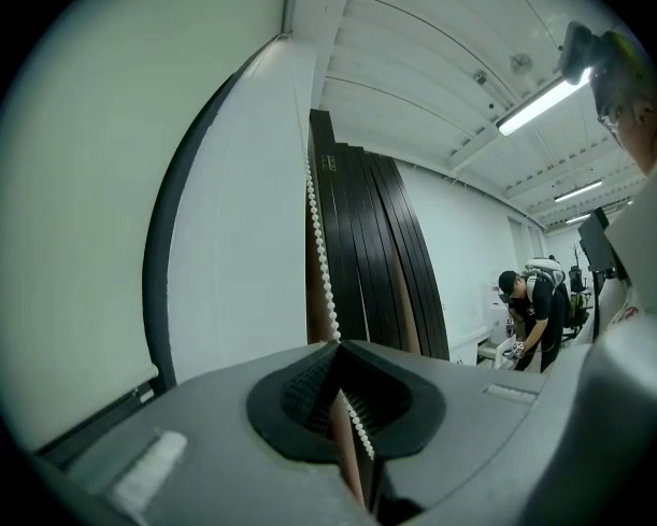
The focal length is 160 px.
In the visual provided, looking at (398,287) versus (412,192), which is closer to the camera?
(398,287)

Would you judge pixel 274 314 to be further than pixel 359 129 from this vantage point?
No

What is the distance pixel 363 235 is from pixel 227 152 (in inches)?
16.03

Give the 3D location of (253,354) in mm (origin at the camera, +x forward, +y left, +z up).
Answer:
(235, 125, -150)

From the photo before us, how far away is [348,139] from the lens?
59.09 inches

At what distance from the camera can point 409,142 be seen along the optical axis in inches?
59.89

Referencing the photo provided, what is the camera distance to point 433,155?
5.342 ft

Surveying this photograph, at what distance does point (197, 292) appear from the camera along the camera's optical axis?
232 mm

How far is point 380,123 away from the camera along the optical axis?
4.346 ft

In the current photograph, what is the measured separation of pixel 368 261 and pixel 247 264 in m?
0.315

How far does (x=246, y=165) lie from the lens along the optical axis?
0.956 ft

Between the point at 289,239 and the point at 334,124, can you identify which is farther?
the point at 334,124

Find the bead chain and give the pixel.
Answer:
[320, 260]

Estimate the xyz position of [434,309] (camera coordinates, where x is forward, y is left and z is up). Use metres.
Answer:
(0.477, -0.359, -0.157)

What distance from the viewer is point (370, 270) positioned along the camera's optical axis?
449mm

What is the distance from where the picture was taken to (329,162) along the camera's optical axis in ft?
1.202

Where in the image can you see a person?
(531, 315)

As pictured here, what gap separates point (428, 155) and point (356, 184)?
6.423 feet

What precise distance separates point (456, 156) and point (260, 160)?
240.0 cm
